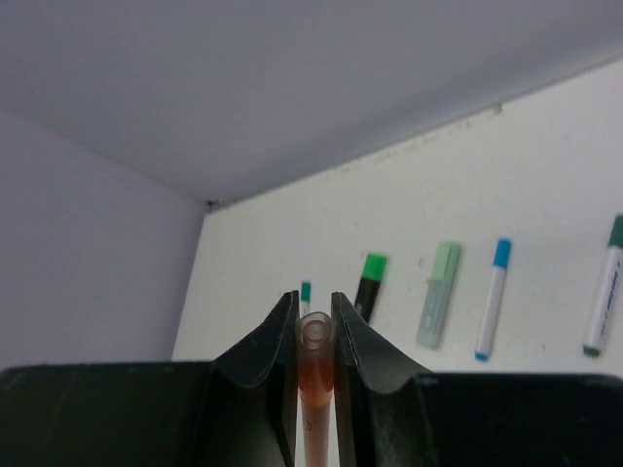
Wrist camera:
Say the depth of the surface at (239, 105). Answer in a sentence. The surface at (239, 105) sits 550mm from the camera.
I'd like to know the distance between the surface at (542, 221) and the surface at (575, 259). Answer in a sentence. The straight-line distance between the surface at (542, 221) and the surface at (575, 259) is 48mm.
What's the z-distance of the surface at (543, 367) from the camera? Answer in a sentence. The z-distance from the camera to the surface at (543, 367) is 329mm.
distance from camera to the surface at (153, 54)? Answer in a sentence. Along the camera's viewing axis, the surface at (153, 54) is 477mm out.
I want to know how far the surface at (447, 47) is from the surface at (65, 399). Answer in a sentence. As the crow flies, the surface at (447, 47) to the surface at (65, 399) is 468mm.
